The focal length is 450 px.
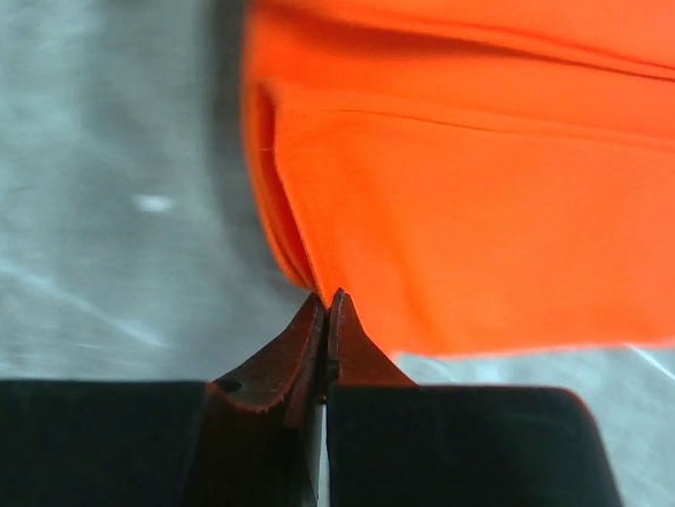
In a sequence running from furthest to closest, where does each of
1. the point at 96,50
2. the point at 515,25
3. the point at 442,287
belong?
the point at 442,287 → the point at 515,25 → the point at 96,50

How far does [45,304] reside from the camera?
0.521ft

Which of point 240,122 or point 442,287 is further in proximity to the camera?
point 442,287

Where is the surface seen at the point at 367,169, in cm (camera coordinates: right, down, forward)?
(1.1, -3.2, 17.3)

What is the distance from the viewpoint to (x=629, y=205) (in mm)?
209

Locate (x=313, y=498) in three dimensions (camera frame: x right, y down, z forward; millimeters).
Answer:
(-4, 39, 72)

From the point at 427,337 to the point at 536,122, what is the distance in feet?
0.342

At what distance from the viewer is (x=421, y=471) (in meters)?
0.030

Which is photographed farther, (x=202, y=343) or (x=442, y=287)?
(x=442, y=287)

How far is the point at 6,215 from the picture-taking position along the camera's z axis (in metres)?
0.146

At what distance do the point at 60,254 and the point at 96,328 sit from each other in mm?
30

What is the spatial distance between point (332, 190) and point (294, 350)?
0.089 m

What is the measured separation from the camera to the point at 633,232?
8.49 inches

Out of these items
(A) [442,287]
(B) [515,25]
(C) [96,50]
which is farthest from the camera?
(A) [442,287]

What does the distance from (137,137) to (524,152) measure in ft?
0.489

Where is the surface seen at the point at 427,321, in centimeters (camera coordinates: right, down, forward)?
(4.1, 3.1, 20.6)

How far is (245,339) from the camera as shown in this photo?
0.184 m

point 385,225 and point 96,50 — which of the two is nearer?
point 96,50

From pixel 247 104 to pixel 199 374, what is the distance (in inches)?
4.20

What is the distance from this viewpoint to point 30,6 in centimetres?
13.0

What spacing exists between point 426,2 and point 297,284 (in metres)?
0.113

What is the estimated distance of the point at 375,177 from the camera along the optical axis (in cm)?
17.5

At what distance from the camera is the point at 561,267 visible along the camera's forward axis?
0.213 metres
